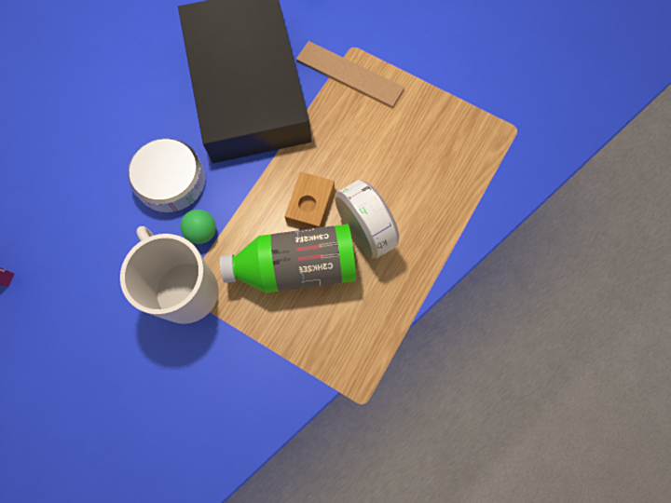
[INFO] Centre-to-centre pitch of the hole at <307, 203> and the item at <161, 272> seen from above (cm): 17.1
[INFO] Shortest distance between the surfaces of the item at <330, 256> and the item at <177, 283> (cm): 1.1
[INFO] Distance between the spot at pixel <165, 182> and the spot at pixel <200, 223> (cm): 6.9
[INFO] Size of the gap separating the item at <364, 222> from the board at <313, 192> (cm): 1.5
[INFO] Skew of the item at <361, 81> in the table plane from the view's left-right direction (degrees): 30
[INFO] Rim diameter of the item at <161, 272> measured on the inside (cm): 7.3
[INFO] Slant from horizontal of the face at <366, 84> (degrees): 0
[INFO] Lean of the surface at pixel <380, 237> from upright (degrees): 39
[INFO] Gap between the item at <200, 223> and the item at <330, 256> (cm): 3.2
